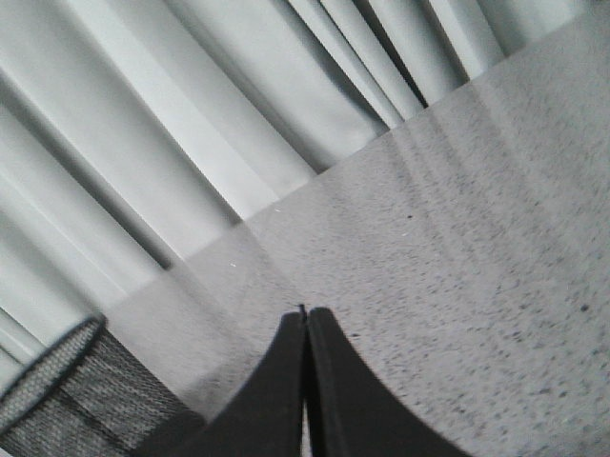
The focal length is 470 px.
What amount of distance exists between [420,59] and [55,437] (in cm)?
53.1

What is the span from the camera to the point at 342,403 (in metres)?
0.073

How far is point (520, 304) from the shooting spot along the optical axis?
224 millimetres

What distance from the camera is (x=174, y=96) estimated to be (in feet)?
1.932

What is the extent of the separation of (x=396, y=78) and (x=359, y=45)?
6.1 centimetres

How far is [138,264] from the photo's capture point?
0.710 meters

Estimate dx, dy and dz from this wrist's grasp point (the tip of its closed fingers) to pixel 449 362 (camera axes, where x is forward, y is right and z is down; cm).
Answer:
(10.4, 6.6, 3.6)

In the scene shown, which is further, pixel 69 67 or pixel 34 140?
pixel 34 140

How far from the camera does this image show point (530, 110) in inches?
15.28

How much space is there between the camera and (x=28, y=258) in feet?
2.423

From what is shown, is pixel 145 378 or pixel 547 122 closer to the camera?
pixel 145 378

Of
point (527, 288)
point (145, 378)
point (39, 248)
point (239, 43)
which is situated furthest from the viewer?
point (39, 248)

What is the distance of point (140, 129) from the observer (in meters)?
0.637

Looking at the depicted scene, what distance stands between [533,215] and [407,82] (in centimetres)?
37.1

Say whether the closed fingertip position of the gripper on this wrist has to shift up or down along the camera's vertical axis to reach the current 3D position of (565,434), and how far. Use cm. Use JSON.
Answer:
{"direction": "down", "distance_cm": 4.3}

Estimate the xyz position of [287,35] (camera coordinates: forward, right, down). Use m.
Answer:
(0.582, -0.026, -0.227)

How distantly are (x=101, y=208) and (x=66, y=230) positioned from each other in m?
0.057

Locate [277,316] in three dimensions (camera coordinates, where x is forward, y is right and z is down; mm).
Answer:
(367, -24, 77)

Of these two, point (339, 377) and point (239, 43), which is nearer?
point (339, 377)

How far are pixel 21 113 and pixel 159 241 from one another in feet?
0.835

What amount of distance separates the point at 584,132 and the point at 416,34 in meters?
0.312

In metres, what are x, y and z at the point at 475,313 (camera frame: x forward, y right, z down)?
(0.237, 0.084, 0.048)

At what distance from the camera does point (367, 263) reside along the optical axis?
34.7cm

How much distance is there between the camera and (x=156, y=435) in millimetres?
273

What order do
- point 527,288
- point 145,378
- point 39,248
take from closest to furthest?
point 527,288, point 145,378, point 39,248

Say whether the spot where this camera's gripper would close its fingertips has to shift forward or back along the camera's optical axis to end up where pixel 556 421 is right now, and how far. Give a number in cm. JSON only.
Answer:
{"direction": "forward", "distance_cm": 5.1}

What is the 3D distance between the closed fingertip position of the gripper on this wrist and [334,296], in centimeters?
22.3
